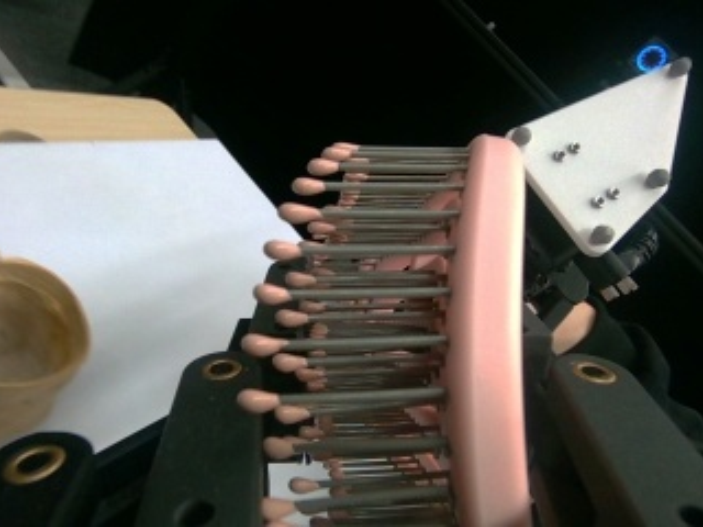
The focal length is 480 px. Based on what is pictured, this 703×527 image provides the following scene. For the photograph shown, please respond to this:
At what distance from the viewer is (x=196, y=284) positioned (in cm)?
44.2

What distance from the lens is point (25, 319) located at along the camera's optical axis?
0.27 metres

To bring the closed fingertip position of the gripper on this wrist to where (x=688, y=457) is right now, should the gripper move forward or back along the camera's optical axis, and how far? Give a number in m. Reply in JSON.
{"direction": "back", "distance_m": 0.058}

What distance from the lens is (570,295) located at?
21.1 cm

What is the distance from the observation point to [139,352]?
0.35 metres

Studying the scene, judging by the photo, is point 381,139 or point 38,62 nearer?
point 381,139

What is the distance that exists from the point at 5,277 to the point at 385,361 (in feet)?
0.86

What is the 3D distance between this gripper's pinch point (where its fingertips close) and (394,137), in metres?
1.21

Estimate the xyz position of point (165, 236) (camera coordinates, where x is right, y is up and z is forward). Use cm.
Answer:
(-17.9, 2.6, 45.4)

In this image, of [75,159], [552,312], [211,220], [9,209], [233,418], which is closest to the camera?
[233,418]

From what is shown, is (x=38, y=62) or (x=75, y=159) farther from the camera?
(x=38, y=62)

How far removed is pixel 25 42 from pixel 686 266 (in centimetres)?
210.9

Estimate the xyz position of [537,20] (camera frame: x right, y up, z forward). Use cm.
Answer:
(42.2, 55.2, 109.2)

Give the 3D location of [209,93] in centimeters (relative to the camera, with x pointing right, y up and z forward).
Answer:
(-44.1, 52.9, 146.4)

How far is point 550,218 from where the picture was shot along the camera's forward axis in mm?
186

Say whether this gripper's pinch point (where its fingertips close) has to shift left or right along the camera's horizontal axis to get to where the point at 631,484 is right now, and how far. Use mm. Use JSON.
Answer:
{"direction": "right", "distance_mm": 24}

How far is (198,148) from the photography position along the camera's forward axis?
0.60 metres

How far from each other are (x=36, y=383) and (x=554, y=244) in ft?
0.79

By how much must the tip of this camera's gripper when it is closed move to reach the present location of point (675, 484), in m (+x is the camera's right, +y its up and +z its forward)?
(0.029, -0.016, -0.062)

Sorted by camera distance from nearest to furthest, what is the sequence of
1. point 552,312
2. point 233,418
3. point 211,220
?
point 233,418
point 552,312
point 211,220

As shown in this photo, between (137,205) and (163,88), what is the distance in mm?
1256

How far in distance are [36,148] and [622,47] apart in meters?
1.14

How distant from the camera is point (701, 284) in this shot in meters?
1.06

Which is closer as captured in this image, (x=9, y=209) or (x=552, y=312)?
(x=552, y=312)

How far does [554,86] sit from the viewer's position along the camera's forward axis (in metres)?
1.11

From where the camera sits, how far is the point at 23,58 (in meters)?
1.56

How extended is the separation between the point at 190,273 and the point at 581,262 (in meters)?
0.34
